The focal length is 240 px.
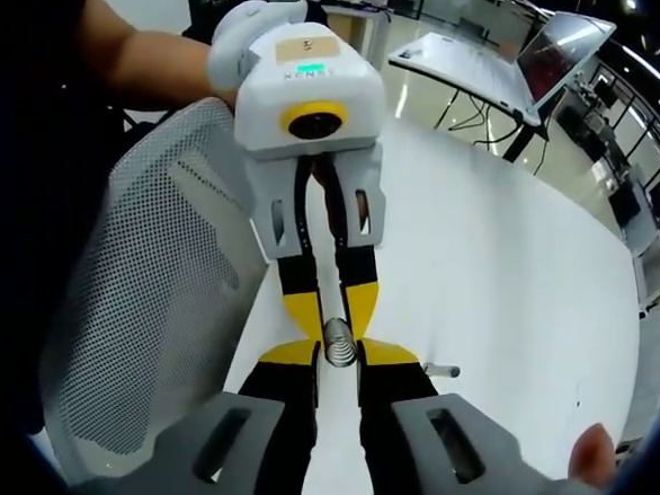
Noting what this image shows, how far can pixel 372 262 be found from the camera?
141 mm

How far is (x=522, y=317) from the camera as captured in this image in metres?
0.248

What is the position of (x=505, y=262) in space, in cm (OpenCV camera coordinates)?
(25.9, 2.4, 28.5)

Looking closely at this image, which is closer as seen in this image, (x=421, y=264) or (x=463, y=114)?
(x=421, y=264)

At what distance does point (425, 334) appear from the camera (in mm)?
240

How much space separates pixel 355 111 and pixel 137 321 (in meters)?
0.215

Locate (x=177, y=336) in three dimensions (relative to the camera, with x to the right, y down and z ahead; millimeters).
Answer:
(-147, 88, 186)

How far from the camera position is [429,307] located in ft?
0.833

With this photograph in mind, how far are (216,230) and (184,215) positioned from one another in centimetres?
4.5

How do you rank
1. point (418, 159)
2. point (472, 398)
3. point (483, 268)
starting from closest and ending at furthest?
point (472, 398) → point (483, 268) → point (418, 159)

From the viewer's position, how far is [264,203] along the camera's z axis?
0.132 metres

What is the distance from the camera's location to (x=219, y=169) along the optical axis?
20.3cm

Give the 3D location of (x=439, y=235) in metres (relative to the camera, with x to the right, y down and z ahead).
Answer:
(0.147, -0.016, 0.297)

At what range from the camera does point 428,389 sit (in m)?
0.063

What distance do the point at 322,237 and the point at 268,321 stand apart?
0.116m

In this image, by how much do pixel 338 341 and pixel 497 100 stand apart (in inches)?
14.85

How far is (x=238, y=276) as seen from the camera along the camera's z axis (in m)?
0.263

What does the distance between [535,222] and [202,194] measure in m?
0.522

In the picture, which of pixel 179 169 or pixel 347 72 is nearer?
pixel 347 72

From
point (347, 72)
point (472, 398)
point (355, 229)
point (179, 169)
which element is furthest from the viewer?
point (472, 398)

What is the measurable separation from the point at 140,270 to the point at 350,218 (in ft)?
0.554

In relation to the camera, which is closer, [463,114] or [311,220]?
[311,220]

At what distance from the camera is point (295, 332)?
23.6cm
